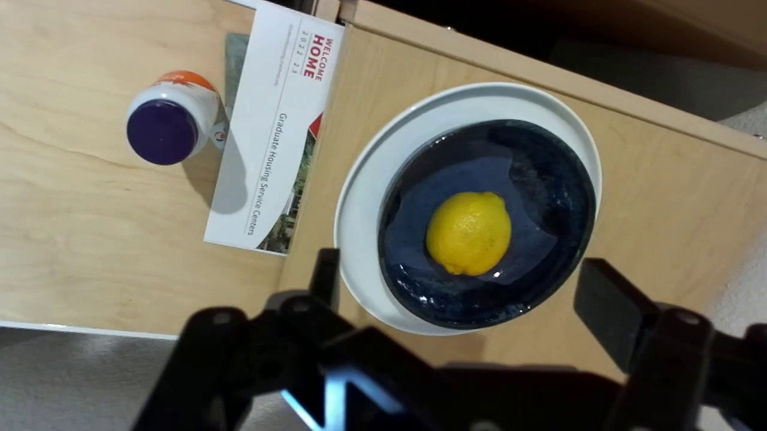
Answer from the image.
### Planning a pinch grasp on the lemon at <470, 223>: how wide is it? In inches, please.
Around 2.7 inches.

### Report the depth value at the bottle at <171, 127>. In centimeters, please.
Around 27.3 centimeters.

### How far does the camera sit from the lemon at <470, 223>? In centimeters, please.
Around 35.7 centimeters.

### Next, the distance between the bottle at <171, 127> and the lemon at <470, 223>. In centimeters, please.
Around 22.6 centimeters.

